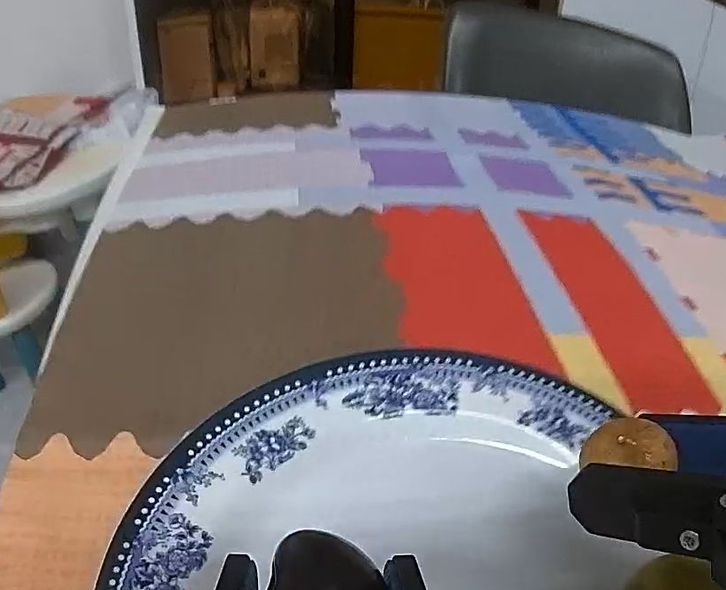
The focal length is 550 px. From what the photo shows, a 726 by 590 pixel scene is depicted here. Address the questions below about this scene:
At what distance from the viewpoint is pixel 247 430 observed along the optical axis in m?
0.183

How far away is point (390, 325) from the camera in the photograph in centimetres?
25.3

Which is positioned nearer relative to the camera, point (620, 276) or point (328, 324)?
point (328, 324)

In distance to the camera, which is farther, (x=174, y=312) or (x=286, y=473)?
(x=174, y=312)

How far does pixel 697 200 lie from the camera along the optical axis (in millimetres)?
435

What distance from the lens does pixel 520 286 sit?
0.937ft

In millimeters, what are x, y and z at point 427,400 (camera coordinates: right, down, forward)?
(25, 39, 203)

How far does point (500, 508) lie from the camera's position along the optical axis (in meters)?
0.174

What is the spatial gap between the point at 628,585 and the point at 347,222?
9.69 inches

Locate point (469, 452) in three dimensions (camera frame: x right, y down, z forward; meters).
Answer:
(0.039, 0.056, 0.191)

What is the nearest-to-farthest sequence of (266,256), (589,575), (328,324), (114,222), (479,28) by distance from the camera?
(589,575)
(328,324)
(266,256)
(114,222)
(479,28)

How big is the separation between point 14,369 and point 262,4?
1.055m

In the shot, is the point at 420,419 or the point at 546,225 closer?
the point at 420,419

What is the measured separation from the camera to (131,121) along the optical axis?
1.044 metres

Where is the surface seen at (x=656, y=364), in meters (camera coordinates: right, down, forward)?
(0.148, 0.027, 0.248)

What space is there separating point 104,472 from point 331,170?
0.875 feet

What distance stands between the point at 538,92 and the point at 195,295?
1.699ft

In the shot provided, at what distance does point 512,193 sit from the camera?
0.376m

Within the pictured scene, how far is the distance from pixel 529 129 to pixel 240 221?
31.6 cm

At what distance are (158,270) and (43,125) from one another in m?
1.097

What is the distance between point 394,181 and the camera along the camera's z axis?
37.4 cm

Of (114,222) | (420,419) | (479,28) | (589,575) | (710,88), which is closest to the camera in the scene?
(589,575)

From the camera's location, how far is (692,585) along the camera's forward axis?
0.112 meters
